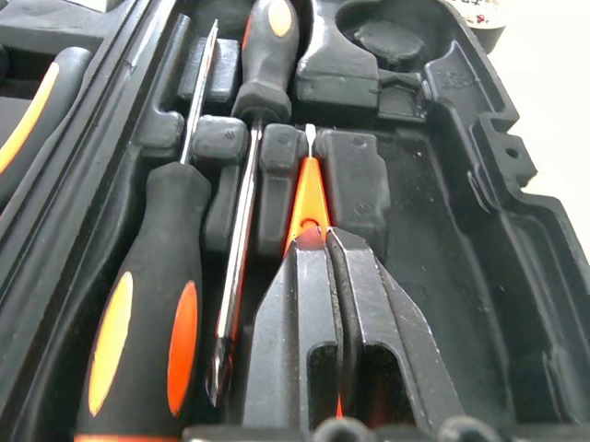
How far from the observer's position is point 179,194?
108mm

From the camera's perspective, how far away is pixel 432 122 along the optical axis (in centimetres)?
15.0

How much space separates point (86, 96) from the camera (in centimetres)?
12.1

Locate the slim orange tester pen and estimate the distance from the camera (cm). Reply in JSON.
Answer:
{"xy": [308, 194], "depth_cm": 11.3}

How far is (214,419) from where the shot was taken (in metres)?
0.084

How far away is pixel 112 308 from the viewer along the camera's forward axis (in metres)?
0.086

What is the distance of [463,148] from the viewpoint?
133 mm

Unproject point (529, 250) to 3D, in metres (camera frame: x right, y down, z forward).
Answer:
(0.072, 0.008, 0.110)

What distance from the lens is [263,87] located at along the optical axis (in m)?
0.133

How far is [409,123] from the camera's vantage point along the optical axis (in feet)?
0.499

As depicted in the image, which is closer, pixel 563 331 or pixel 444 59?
pixel 563 331

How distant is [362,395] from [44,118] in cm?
12.4

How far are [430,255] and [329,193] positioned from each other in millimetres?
42

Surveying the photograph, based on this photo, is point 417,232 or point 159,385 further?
point 417,232

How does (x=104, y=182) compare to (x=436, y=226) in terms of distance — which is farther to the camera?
(x=436, y=226)

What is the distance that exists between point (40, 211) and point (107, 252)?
2.1cm

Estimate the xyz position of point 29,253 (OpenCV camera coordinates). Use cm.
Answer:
(-6.6, 0.7, 8.9)

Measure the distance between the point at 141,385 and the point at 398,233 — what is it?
0.299ft
